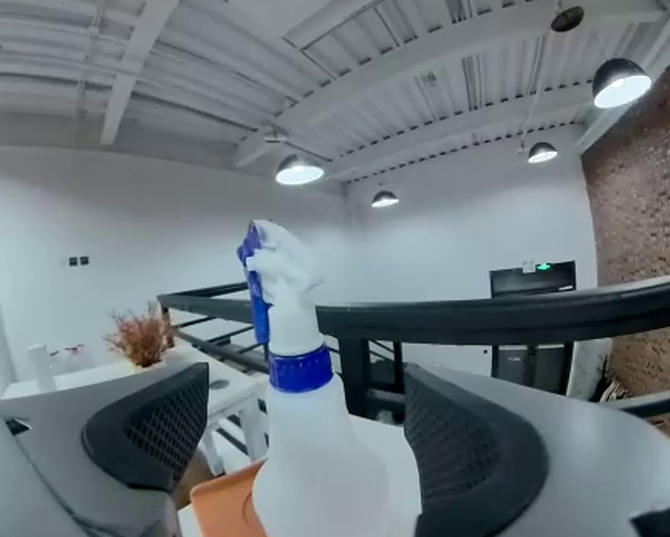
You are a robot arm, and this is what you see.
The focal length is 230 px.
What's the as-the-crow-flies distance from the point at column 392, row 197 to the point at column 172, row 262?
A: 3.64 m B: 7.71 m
A
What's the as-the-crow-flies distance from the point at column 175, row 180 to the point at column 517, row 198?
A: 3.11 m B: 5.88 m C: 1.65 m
B
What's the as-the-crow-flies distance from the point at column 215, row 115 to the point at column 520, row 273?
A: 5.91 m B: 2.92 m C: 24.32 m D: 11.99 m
A
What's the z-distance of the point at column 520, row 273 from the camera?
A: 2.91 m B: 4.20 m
B
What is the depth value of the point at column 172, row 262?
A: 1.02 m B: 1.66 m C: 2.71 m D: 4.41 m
C
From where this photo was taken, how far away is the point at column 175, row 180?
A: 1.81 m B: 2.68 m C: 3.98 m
B
